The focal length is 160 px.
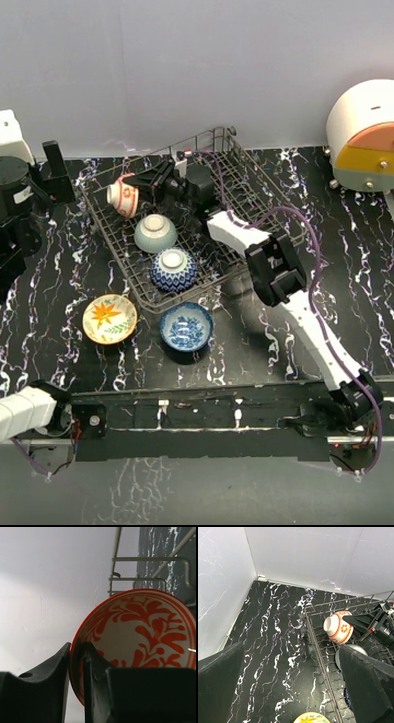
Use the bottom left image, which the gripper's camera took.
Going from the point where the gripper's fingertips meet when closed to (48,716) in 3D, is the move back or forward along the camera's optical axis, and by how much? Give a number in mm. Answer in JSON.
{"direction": "back", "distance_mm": 83}

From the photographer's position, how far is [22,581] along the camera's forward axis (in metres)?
0.532

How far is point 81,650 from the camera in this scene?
136mm

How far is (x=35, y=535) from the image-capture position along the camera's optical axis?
0.470m

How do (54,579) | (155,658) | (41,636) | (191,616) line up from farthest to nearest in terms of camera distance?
(41,636)
(54,579)
(155,658)
(191,616)

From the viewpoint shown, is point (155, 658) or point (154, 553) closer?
point (155, 658)

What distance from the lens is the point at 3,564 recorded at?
0.506 m

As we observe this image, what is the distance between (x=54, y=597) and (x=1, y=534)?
244 millimetres

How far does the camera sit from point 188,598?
0.655ft

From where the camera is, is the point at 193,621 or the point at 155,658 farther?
the point at 155,658

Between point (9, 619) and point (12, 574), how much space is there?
0.573ft

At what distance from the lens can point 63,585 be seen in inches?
21.18

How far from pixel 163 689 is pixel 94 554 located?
51.4cm

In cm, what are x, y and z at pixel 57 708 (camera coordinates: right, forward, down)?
(-1.9, 7.2, 3.9)

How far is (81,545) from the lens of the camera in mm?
481

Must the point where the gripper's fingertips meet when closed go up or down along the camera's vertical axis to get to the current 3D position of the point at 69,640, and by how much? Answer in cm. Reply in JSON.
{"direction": "down", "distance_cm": 4.3}

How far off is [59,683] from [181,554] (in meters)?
0.222

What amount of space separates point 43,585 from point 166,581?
15.97 inches

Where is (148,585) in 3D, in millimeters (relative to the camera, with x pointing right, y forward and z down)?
(112, 369, -87)

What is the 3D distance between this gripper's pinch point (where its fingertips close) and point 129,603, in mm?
61

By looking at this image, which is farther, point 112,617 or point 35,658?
point 35,658

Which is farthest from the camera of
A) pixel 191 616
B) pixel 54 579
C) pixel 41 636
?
pixel 41 636

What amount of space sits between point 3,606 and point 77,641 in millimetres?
567

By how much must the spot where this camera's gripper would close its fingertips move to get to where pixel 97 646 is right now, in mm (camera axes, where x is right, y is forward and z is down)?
(19, 9, 3)

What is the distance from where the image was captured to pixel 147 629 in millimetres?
164

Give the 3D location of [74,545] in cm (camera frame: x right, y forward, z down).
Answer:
(-7.0, 48.1, -24.0)

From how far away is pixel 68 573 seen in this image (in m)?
0.519
